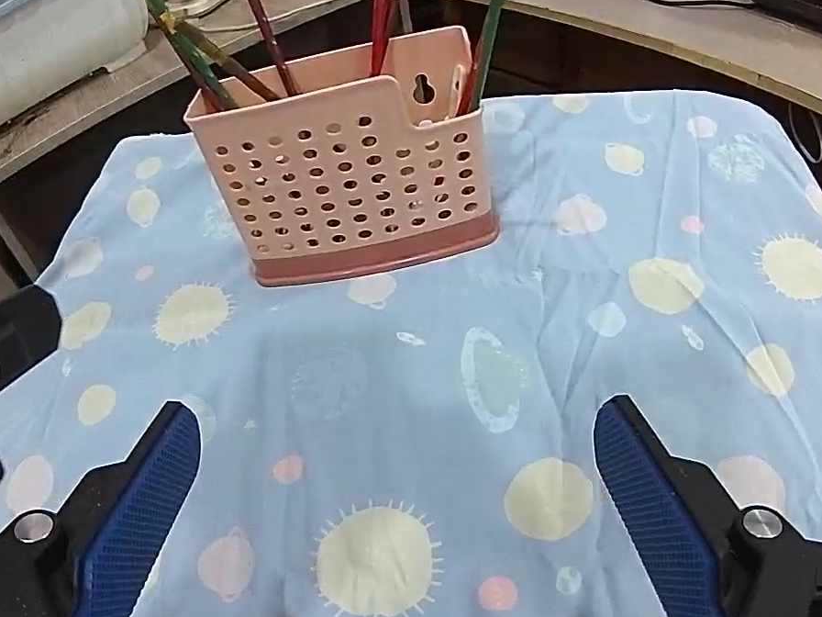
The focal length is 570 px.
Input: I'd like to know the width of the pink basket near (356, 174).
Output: 178 mm.
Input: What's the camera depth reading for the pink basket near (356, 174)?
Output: 361 mm.
